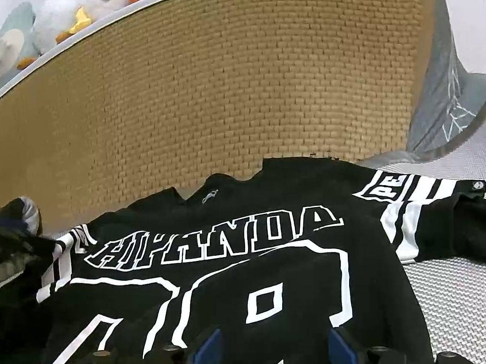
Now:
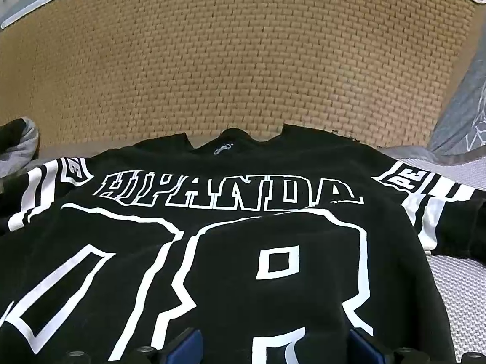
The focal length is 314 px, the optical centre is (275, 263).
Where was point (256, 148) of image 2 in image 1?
[240, 189]
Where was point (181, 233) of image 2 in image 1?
[177, 290]
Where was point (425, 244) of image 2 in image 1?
[406, 253]
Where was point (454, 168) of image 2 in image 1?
[435, 163]
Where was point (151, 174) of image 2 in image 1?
[146, 235]
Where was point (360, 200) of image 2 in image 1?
[340, 222]
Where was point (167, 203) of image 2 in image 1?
[163, 261]
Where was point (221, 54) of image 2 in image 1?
[190, 104]
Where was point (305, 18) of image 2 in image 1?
[260, 50]
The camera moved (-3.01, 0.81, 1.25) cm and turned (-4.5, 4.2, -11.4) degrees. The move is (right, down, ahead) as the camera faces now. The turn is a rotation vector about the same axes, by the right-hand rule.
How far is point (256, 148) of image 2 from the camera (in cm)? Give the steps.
In image 1: (240, 189)
Lens distortion: too large to triangulate
Estimated depth ≈ 40.9 cm
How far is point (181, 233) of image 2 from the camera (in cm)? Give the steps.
In image 1: (177, 290)
Lens distortion: small
Corrected for the turn = (177, 290) rotated by (4.5, -4.2, 11.4) degrees = (150, 243)
Disparity in x = 150 − 181 = -31 px
Pixels from centre = 150 − 275 = -125 px
Depth = (focal length × move right − pixels from centre × move ahead) ÷ disparity = (314 × (-3.01) − (-125) × 1.25) ÷ (-31) = (-945.14 − (-156.25)) ÷ (-31) = -788.89 ÷ (-31) = 25.4 cm
